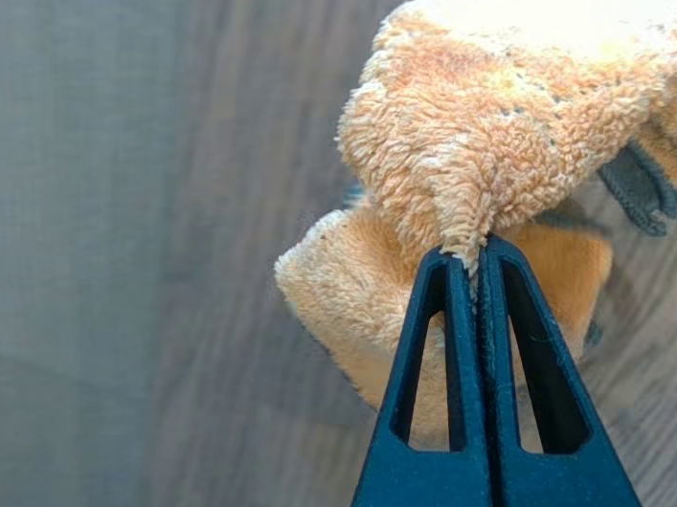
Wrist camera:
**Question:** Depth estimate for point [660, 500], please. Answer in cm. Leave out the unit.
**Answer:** 27.6

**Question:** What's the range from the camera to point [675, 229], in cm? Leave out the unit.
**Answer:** 23.6

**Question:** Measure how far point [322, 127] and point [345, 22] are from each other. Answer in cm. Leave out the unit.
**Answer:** 4.6

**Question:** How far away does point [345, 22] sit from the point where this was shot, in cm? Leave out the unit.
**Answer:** 25.7

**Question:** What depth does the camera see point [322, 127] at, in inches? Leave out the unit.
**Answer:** 11.0

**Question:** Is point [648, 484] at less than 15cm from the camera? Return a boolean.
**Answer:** False

